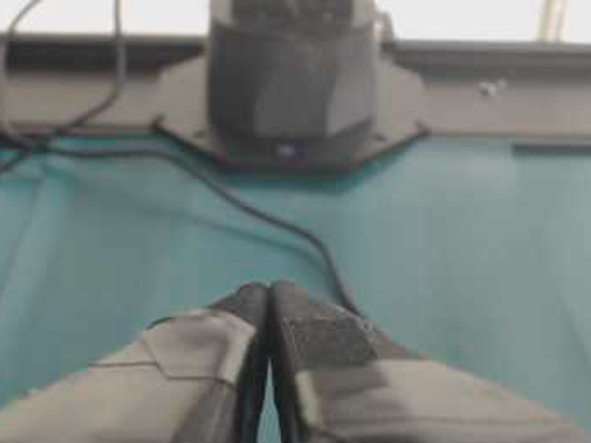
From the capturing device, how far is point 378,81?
0.790 meters

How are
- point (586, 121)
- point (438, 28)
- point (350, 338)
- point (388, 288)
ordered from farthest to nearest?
point (438, 28)
point (586, 121)
point (388, 288)
point (350, 338)

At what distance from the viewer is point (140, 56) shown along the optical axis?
0.896 metres

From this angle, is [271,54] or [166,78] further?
[166,78]

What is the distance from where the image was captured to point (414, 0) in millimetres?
1489

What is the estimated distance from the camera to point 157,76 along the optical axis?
2.863 ft

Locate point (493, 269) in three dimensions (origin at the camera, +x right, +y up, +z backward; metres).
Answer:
(0.119, -0.029, -0.663)

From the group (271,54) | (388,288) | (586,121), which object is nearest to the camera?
(388,288)

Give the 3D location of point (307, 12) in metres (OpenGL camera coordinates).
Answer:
(0.008, 0.138, -0.731)

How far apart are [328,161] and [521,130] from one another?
16.6 cm

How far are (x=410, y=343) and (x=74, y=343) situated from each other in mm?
183

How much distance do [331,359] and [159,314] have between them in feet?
1.702

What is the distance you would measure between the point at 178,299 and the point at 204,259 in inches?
1.66

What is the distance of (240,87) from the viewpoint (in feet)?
2.463

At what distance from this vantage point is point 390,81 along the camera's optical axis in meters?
0.840

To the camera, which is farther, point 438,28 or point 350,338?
point 438,28

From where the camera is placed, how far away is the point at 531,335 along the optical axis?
61.0 cm

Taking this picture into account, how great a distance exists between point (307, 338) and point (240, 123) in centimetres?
65.7

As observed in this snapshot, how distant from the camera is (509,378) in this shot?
578 millimetres

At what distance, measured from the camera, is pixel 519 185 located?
75.0 cm

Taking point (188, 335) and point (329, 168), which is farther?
point (329, 168)

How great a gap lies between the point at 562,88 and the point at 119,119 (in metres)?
0.351

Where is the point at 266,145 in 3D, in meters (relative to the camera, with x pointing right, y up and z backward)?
(-0.020, 0.052, -0.754)
